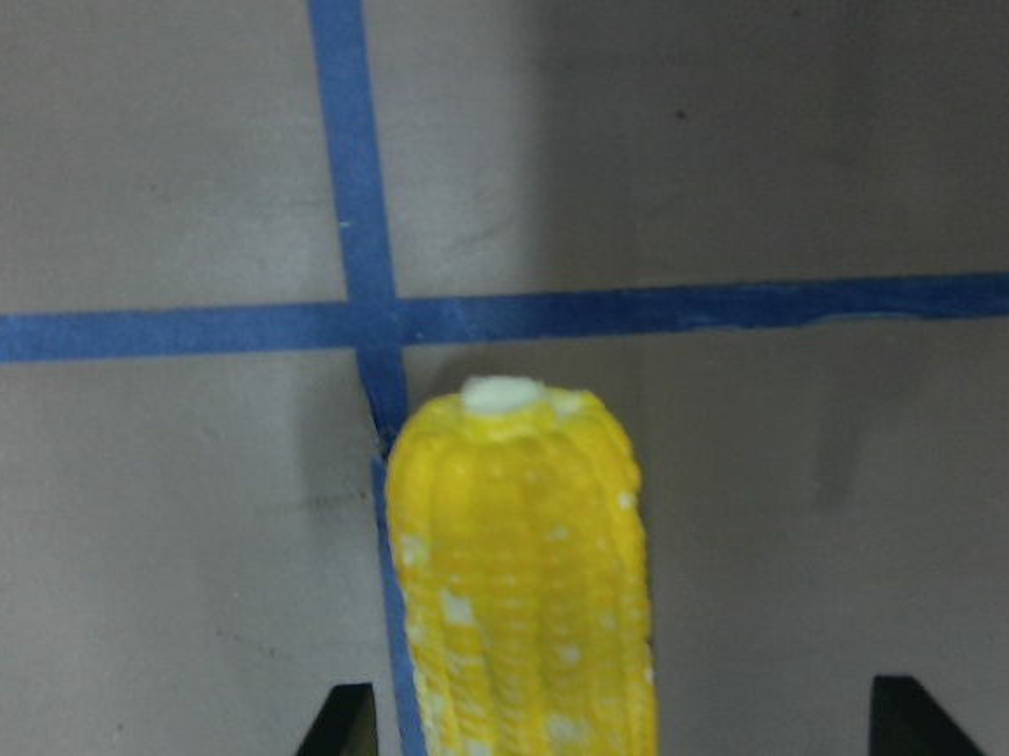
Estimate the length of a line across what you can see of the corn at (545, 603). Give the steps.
True size ≈ 4.5 cm
Edges: (406, 613), (647, 596)
Size in pixels = √((647 − 406)² + (613 − 596)²) = 242 px
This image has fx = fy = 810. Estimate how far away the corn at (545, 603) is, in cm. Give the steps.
Depth = focal length × true size / size in pixels = 810 × 4.5 / 242 = 15.1 cm
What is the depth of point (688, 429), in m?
0.185
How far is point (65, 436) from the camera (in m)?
0.174
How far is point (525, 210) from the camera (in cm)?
16.7
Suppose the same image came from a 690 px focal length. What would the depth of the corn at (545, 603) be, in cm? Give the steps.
Depth = focal length × true size / size in pixels = 690 × 4.5 / 242 = 12.8 cm
